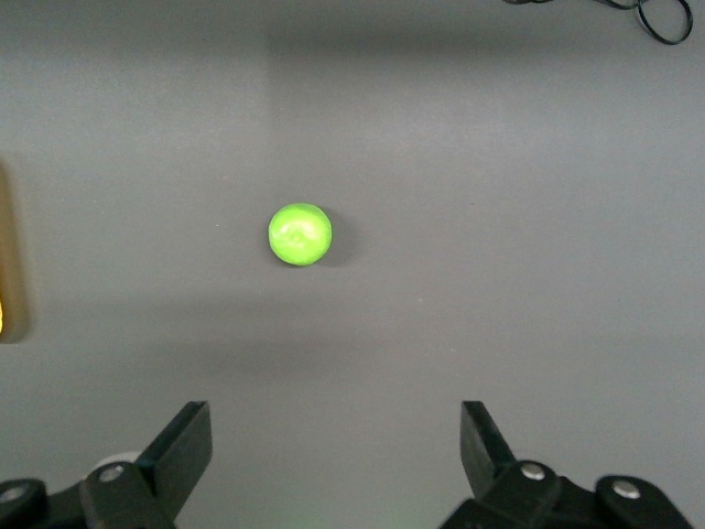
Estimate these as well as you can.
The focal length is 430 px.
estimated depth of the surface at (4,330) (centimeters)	60
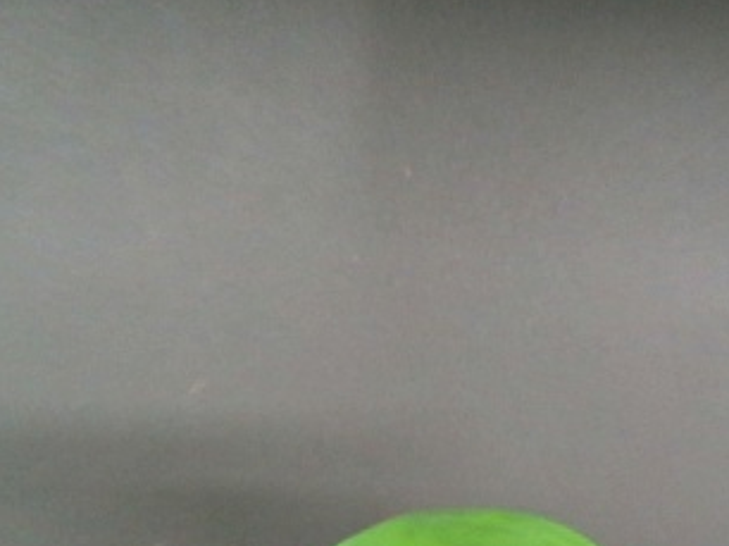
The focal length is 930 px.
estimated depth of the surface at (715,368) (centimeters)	33
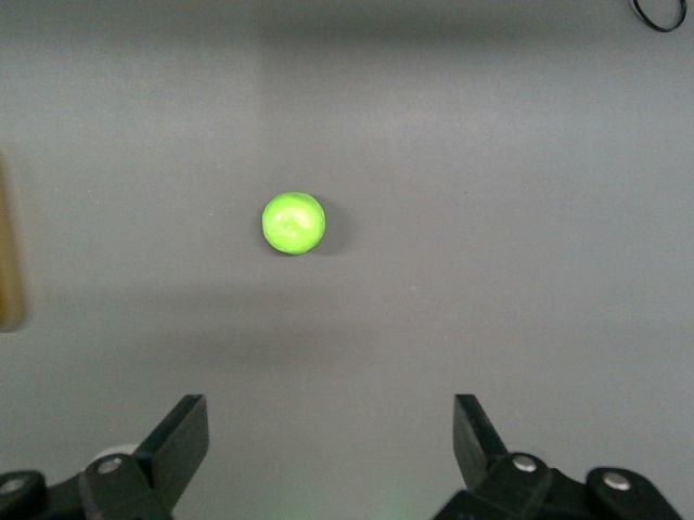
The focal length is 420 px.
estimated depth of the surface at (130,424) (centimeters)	63
